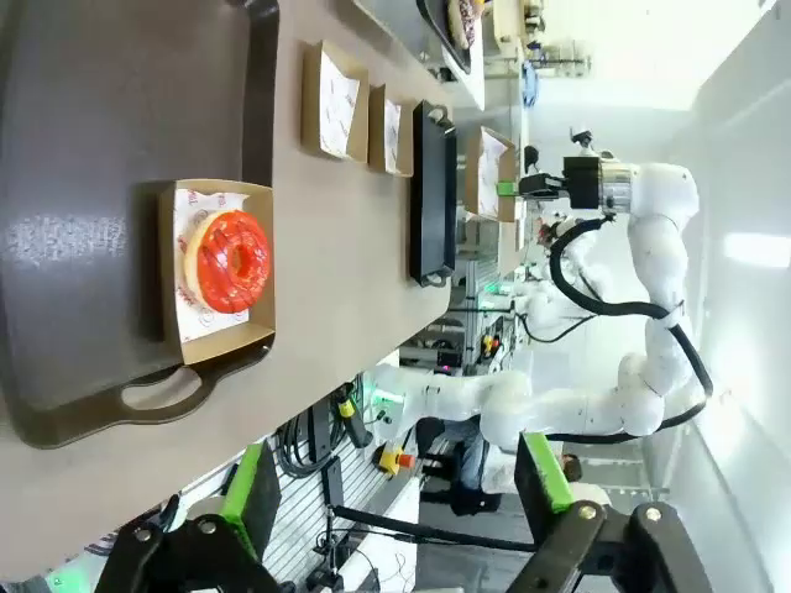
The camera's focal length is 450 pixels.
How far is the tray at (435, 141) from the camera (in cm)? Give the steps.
Physical size ≈ 41.5 cm
Edges: (432, 284), (434, 106)
Size in pixels = sqrt((434 - 432)^2 + (284 - 106)^2) = 178 px
Depth = focal length * physical size / size in pixels = 450 * 41.5 / 178 = 104.9 cm
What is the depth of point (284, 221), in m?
0.50
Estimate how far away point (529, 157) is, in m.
3.45
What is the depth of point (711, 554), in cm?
216.6
